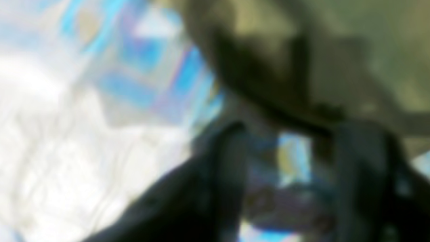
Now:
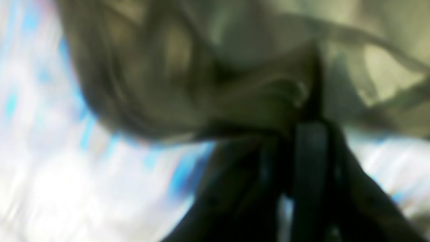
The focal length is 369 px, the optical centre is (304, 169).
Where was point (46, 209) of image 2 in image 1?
[28, 109]
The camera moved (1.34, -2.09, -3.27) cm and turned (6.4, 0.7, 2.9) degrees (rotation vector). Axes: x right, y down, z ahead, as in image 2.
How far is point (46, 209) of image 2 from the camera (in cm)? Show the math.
Same point in image 1: (28, 109)
Lens distortion: small
Without the rotation = (28, 109) rotated by (-6.4, -0.7, -2.9) degrees = (22, 164)
Shift in y = 164 - 209 = -45 px
Pixels from centre = 164 - 169 = -5 px
Depth = (focal length · move down - pixels from centre · move ahead) / shift = (369 · (-2.09) - (-5) · (-3.27)) / (-45) = (-771.21 - 16.35) / (-45) = -787.56 / (-45) = 17.5 cm
